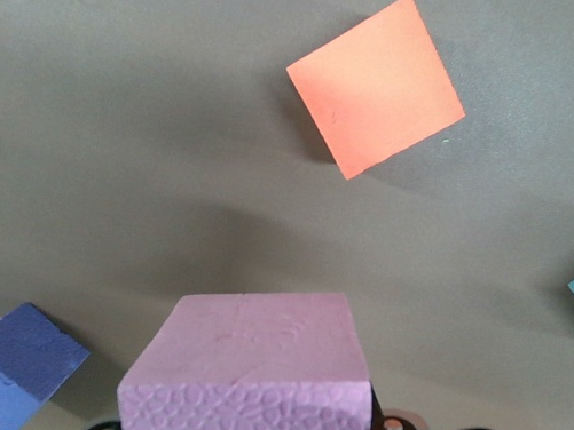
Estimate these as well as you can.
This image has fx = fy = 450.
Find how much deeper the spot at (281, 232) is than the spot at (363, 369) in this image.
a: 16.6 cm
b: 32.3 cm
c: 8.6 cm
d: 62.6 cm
a
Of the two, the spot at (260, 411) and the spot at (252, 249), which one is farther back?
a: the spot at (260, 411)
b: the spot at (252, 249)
b
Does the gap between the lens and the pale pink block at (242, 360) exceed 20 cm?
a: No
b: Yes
a
